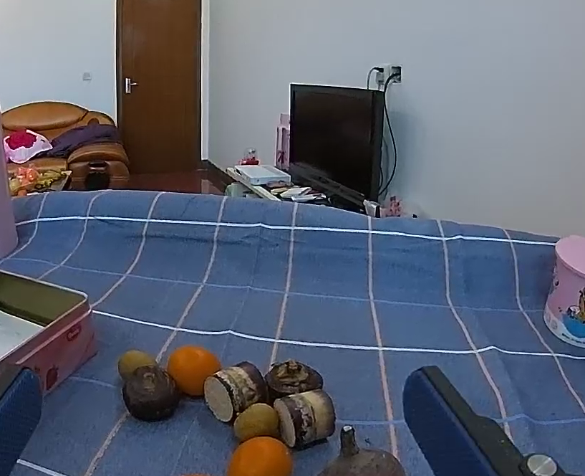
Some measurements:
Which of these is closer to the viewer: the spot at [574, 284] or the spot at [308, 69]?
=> The spot at [574, 284].
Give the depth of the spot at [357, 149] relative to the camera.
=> 5.8 feet.
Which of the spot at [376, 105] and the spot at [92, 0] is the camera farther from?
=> The spot at [92, 0].
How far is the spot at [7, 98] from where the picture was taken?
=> 11.2 feet.
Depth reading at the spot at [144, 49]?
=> 12.9 feet.
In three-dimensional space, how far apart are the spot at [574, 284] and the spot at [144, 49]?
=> 14.4 feet.
